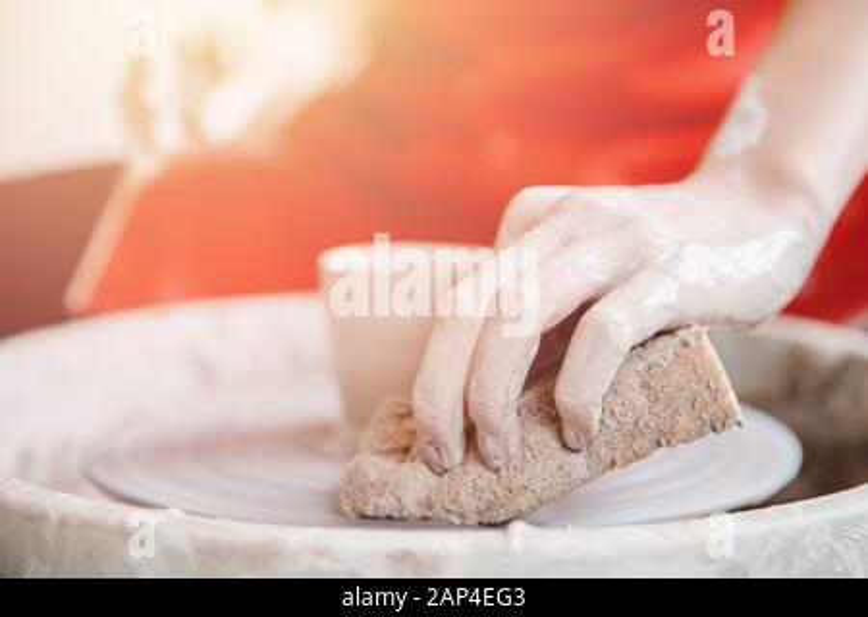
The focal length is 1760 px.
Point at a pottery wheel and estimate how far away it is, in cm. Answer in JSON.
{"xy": [317, 461], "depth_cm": 77.0}
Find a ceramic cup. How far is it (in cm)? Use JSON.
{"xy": [382, 315], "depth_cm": 76.2}
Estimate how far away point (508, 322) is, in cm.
63.3
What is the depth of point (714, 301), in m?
0.681
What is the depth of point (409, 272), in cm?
74.6
